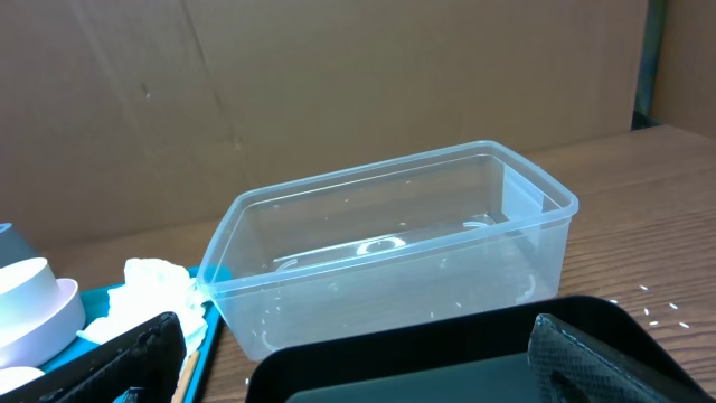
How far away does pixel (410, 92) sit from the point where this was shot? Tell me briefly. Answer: Along the camera's viewing axis, pixel (410, 92) is 57.1cm out.
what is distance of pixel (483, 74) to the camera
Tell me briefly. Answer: The distance from the camera to pixel (483, 74) is 56.5cm.
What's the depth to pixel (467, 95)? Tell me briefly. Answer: Pixel (467, 95) is at a depth of 57.8cm.
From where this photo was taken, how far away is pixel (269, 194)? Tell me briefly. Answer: Measured from the camera, pixel (269, 194) is 43.4cm away.
